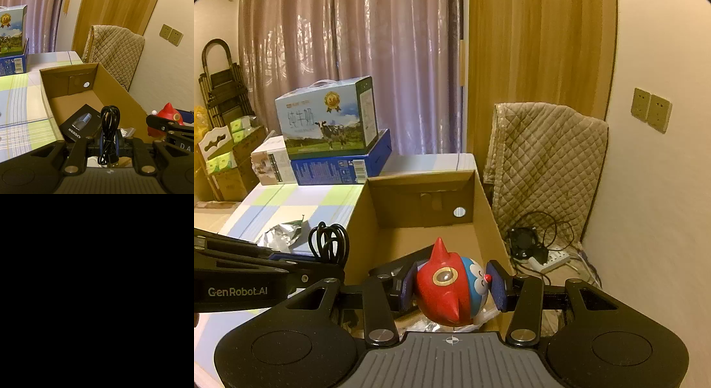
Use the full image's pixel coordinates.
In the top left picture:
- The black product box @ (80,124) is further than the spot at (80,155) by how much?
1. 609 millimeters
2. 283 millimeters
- 2.
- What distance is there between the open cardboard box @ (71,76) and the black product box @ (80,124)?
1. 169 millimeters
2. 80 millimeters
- 1.
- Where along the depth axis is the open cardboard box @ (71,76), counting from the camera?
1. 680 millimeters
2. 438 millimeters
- 2.
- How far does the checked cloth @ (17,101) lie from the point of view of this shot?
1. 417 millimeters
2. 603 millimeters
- 1.
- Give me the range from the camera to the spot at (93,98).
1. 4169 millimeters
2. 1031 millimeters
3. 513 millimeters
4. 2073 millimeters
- 3.
